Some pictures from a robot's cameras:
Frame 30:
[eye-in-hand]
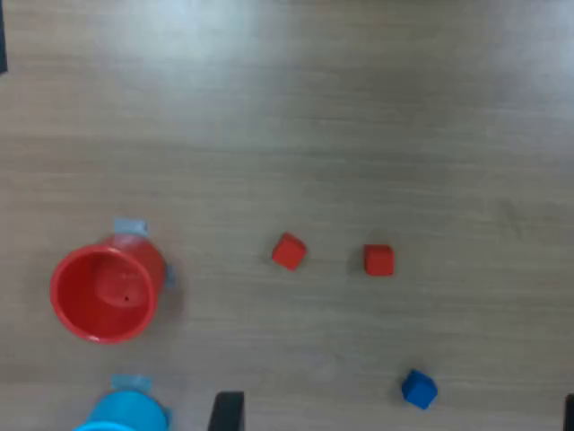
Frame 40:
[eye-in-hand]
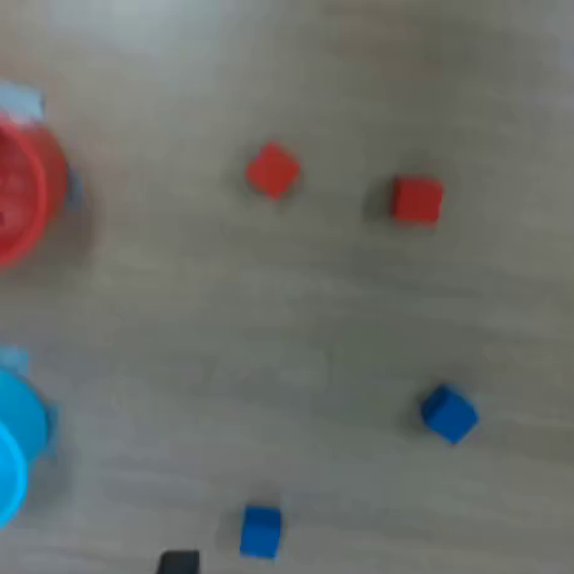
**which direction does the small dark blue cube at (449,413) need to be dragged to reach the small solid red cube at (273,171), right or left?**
Left

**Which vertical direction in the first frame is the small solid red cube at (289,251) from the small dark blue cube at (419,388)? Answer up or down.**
Up

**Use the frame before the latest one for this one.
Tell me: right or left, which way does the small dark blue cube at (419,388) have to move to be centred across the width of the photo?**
Left

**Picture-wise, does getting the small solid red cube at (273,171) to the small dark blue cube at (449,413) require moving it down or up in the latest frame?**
Down

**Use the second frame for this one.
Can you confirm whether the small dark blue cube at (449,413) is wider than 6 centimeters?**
No

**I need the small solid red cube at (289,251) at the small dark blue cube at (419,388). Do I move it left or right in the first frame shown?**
Right

